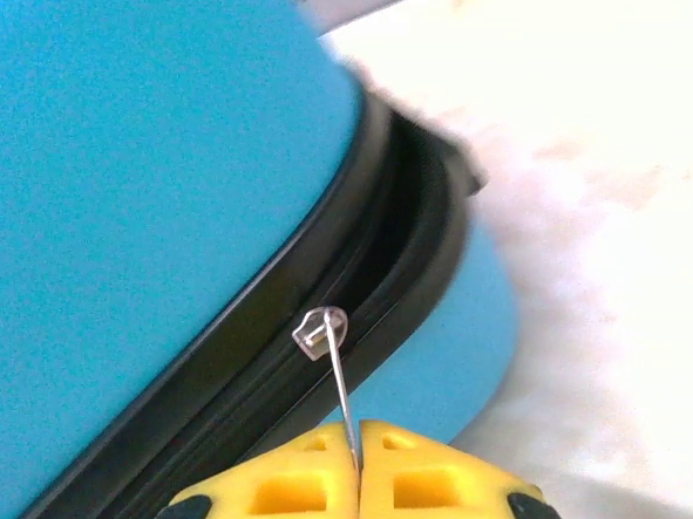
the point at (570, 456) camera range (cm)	15.6
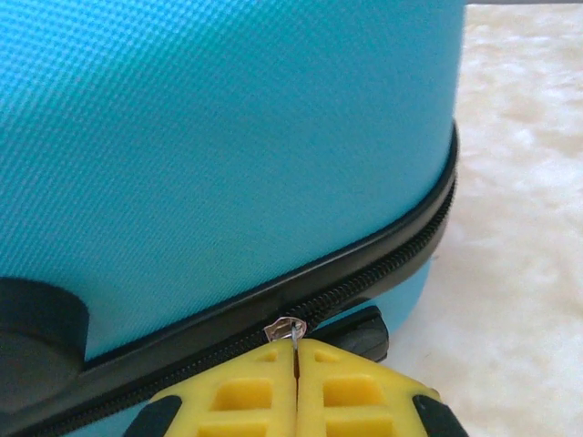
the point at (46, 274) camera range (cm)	6.6
